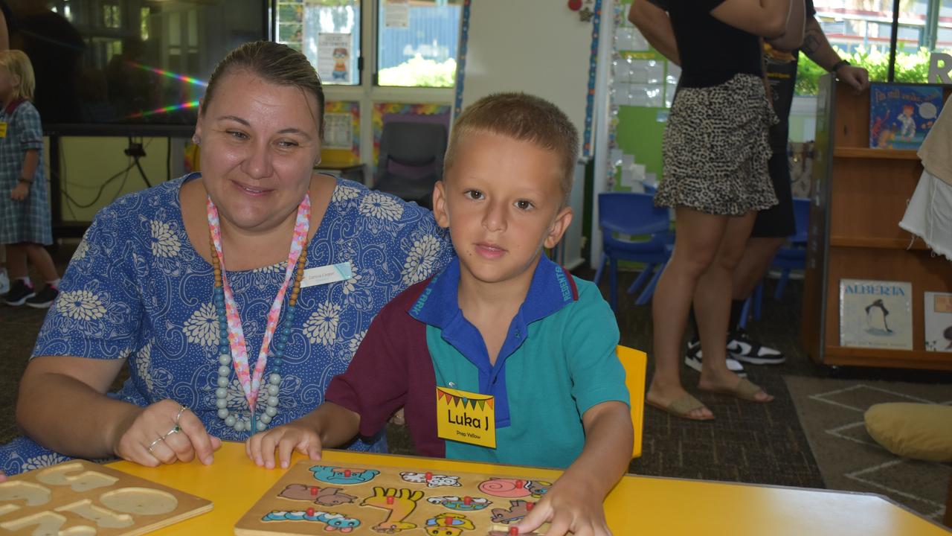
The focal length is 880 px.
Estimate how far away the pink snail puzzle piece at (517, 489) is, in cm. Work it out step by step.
Opposite edges: (477, 486), (547, 490)
True span: about 7.4 cm
Apparent span = sqrt((547 - 477)^2 + (490 - 486)^2) = 70 px
Depth = focal length * true span / apparent span = 880 * 7.4 / 70 = 93.0 cm
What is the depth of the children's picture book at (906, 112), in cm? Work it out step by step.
Opposite edges: (869, 102), (944, 102)
True span: about 31.5 cm
Apparent span = 944 - 869 = 75 px
Depth = focal length * true span / apparent span = 880 * 31.5 / 75 = 369.6 cm
